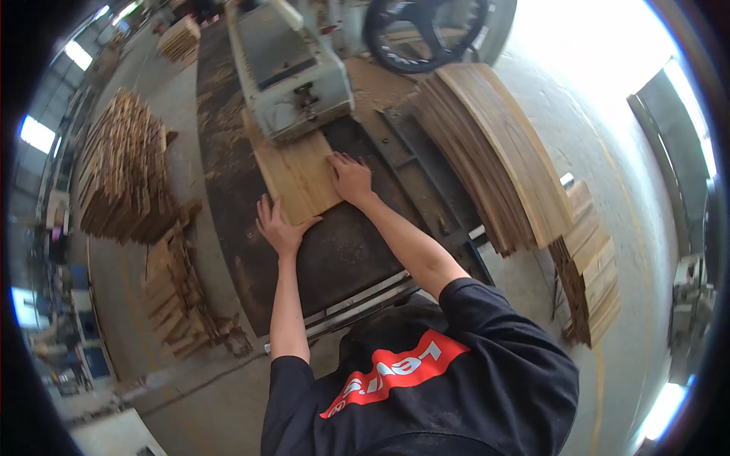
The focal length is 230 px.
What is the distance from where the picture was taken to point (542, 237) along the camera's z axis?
0.401 meters

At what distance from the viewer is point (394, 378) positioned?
0.250 m

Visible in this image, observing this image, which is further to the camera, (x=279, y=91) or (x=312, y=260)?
(x=312, y=260)

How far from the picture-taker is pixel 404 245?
0.436m

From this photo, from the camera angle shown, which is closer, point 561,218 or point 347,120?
point 561,218

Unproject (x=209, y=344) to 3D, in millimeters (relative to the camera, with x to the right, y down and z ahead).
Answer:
(-984, 716, 1128)

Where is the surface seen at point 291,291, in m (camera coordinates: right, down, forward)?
(-0.160, 0.129, 0.486)

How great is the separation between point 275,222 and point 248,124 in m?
0.398

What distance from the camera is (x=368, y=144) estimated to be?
2.055 feet

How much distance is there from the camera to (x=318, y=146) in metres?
0.631

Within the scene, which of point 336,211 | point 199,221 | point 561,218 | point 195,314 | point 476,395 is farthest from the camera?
point 199,221

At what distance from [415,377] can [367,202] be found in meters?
0.376

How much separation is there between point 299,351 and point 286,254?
24.8 centimetres

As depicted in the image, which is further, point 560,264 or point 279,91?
point 560,264

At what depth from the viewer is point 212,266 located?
64.46 inches

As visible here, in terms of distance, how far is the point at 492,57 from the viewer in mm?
742

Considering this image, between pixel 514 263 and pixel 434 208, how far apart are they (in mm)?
1208

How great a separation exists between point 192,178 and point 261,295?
1.733 metres

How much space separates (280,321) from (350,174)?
0.366 metres

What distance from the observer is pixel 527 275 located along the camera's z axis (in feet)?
4.616

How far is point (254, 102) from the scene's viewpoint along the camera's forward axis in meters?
0.440

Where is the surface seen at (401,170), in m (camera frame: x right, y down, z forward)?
(0.102, -0.168, 0.608)

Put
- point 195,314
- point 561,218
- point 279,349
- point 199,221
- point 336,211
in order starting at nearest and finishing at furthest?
point 279,349, point 561,218, point 336,211, point 195,314, point 199,221
